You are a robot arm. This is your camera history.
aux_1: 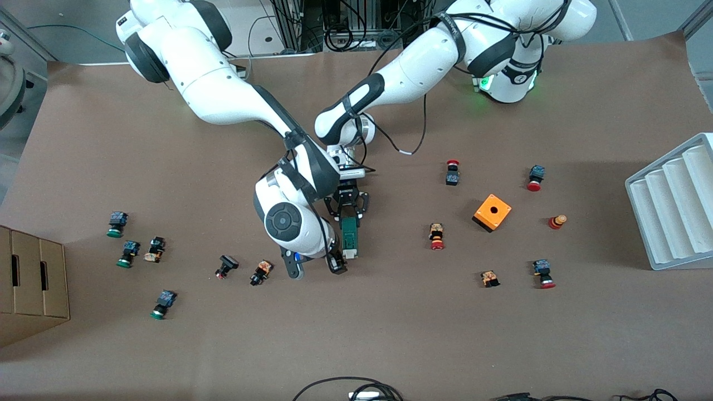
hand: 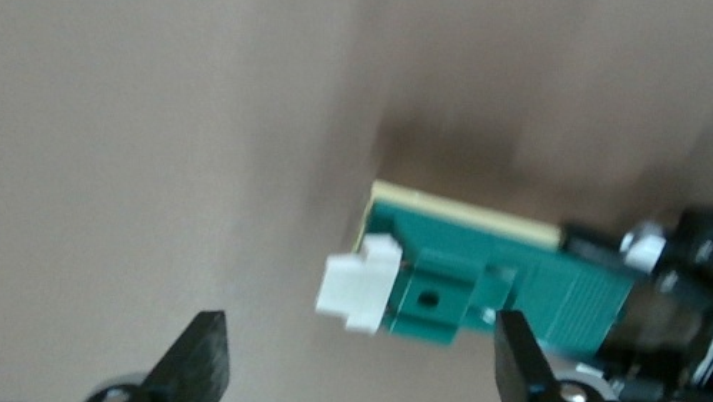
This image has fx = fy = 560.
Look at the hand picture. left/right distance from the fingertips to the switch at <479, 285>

Right 4.6 centimeters

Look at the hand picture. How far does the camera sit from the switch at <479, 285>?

23.3 centimeters

